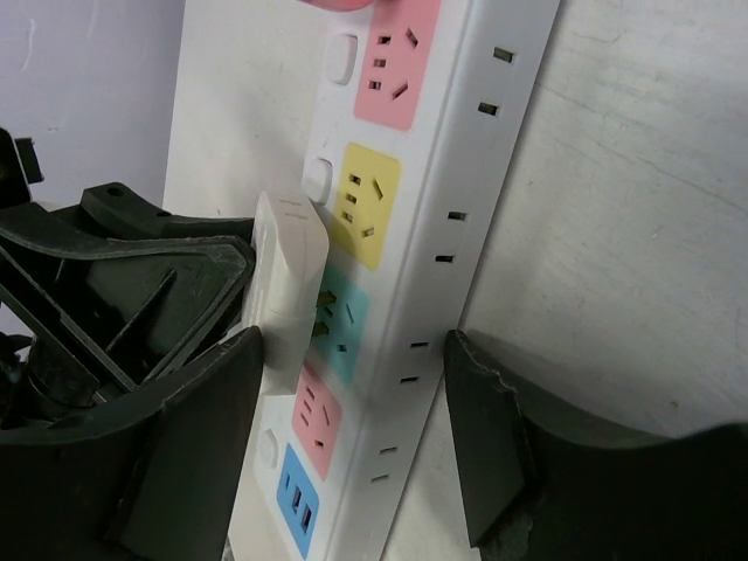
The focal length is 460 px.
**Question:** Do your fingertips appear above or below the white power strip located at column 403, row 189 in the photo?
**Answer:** The fingertips appear below the white power strip located at column 403, row 189 in the photo.

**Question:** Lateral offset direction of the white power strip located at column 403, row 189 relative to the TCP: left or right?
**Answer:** Confirmed: right.

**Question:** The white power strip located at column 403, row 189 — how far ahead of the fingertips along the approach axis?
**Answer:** Approx. 19 millimetres.

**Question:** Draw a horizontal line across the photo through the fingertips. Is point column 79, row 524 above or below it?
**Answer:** Point column 79, row 524 appears below the fingertips in the photo.

